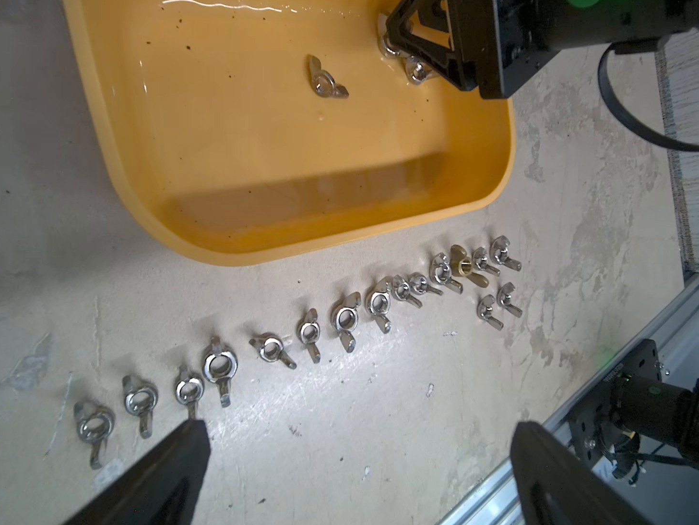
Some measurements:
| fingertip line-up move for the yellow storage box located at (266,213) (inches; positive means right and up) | [-2.5, 0.6] |
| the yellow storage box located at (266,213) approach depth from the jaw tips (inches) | 5.5 |
